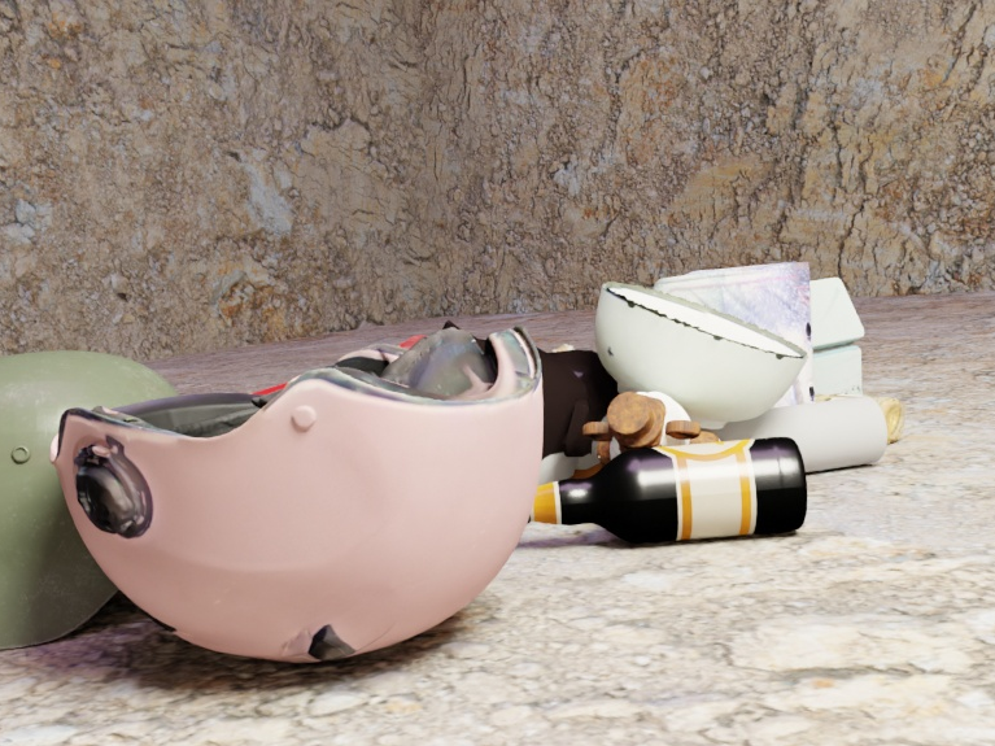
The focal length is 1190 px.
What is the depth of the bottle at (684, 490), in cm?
74.4
